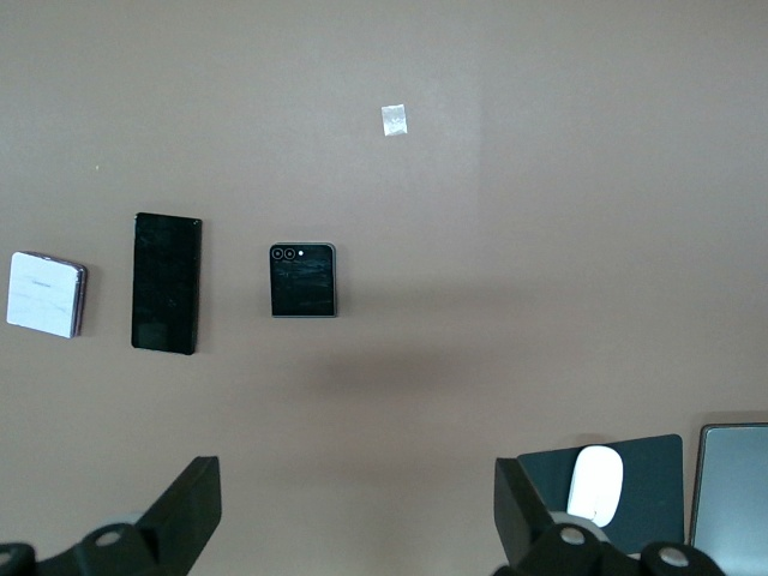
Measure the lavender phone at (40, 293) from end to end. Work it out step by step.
Real size ≈ 7.9 cm
Opposite edges: (9, 290), (83, 299)
Apparent size = √((83 − 9)² + (299 − 290)²) = 75 px
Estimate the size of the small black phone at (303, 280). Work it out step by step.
Real size ≈ 8.3 cm
Opposite edges: (303, 244), (303, 317)
Apparent size = 317 − 244 = 73 px
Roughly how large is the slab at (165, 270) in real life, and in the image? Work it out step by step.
Real size ≈ 15.6 cm
Opposite edges: (163, 351), (168, 217)
Apparent size = √((168 − 163)² + (351 − 217)²) = 134 px
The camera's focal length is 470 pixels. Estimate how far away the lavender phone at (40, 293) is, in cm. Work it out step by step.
Distance = focal length × real size ÷ apparent size = 470 × 7.9 ÷ 75 = 49.5 cm
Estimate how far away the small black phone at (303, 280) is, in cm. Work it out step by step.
Distance = focal length × real size ÷ apparent size = 470 × 8.3 ÷ 73 = 53.4 cm
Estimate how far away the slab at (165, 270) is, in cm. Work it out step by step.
Distance = focal length × real size ÷ apparent size = 470 × 15.6 ÷ 134 = 54.7 cm
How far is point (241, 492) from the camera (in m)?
0.582
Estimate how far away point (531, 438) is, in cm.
56.4
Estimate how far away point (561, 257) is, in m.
0.521
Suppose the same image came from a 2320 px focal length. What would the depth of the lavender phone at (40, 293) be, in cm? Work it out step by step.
Distance = focal length × real size ÷ apparent size = 2320 × 7.9 ÷ 75 = 244.4 cm
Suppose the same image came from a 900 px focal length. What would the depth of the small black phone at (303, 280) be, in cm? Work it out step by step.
Distance = focal length × real size ÷ apparent size = 900 × 8.3 ÷ 73 = 102.3 cm
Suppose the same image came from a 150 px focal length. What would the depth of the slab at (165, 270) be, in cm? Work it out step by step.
Distance = focal length × real size ÷ apparent size = 150 × 15.6 ÷ 134 = 17.5 cm
